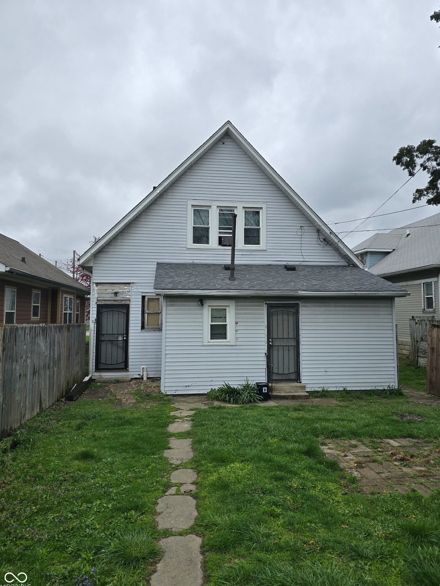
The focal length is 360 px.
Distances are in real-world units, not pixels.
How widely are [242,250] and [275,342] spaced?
3600mm

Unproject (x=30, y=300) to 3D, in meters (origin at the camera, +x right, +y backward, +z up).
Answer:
(-8.10, -15.54, -0.33)

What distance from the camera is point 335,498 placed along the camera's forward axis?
385 cm

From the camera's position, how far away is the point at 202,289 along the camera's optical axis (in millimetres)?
9952

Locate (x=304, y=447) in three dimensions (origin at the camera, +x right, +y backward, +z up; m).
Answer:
(1.23, -5.35, -2.27)

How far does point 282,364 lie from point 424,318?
10595mm

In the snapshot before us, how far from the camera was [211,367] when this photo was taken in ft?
33.9

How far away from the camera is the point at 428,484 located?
4307 mm

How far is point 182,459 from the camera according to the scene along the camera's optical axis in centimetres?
520

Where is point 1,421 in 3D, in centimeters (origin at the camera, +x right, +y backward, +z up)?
(-339, -563, -199)

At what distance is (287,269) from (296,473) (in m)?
8.42

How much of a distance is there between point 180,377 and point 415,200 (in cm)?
1252

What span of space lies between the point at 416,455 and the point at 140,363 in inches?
350

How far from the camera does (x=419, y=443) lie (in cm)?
589

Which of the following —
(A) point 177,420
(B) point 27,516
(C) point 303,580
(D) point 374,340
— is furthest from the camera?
(D) point 374,340

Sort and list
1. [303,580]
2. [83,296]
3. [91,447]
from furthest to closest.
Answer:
[83,296] > [91,447] > [303,580]

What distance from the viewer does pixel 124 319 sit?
40.2ft

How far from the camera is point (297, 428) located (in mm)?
6435

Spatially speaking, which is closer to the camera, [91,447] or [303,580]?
[303,580]

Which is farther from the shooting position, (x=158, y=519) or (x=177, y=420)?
(x=177, y=420)

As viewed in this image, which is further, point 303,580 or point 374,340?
point 374,340

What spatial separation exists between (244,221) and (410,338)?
10011 millimetres

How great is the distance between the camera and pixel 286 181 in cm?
1270
